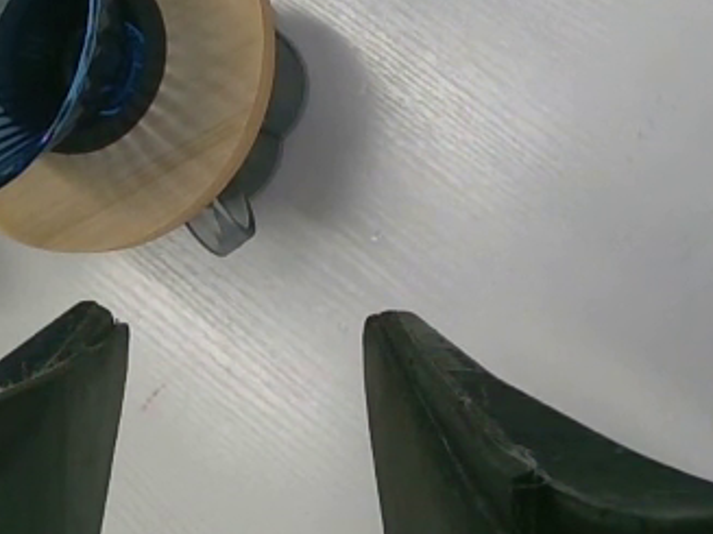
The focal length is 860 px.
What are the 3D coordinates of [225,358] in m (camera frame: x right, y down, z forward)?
(-0.052, 0.036, 0.341)

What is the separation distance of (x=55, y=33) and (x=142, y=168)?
5.7 centimetres

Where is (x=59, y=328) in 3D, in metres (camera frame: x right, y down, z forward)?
(-0.044, 0.009, 0.124)

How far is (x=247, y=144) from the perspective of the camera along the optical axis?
24.8cm

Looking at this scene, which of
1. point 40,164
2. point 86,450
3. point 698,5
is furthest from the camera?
point 698,5

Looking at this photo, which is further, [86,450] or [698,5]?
[698,5]

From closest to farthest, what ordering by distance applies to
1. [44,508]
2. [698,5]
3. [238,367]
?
[44,508]
[698,5]
[238,367]

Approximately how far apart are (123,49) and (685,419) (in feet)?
0.732

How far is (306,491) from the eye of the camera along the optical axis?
0.336 meters

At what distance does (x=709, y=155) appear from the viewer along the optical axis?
30.4cm

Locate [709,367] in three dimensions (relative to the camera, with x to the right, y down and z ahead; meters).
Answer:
(0.119, 0.033, 0.307)

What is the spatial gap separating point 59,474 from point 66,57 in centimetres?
19.5

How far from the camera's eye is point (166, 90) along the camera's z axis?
24.5 centimetres

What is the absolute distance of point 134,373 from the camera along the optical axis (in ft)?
1.146

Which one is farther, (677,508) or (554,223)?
(554,223)

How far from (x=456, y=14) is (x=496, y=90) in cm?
3.2

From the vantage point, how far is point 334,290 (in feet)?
1.087

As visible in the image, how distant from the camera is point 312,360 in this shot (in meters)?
0.334

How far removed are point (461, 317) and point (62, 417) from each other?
0.232 meters

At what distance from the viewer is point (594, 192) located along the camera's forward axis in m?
0.312

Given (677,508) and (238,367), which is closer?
(677,508)

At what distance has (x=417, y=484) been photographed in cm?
10.8

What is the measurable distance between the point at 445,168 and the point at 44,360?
0.232 m
